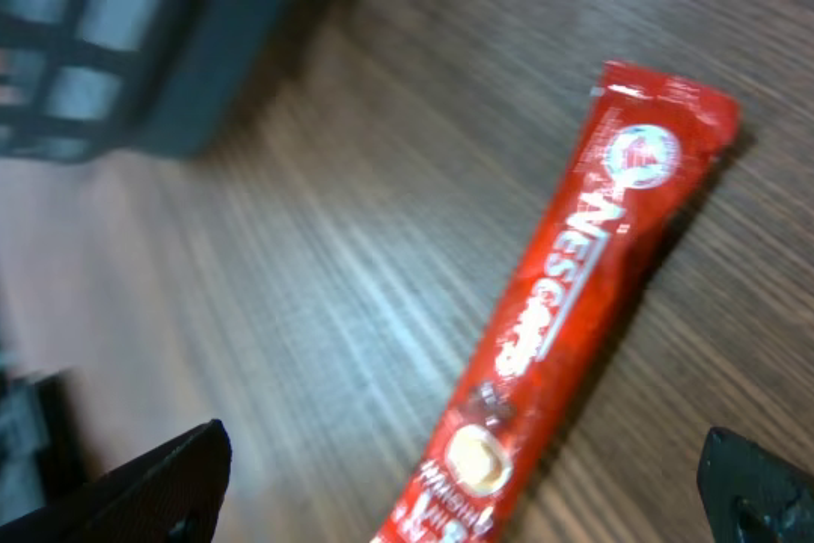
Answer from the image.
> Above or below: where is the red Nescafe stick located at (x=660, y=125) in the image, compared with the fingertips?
above
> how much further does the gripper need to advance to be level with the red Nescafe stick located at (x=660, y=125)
3.9 cm
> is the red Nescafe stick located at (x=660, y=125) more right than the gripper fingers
yes
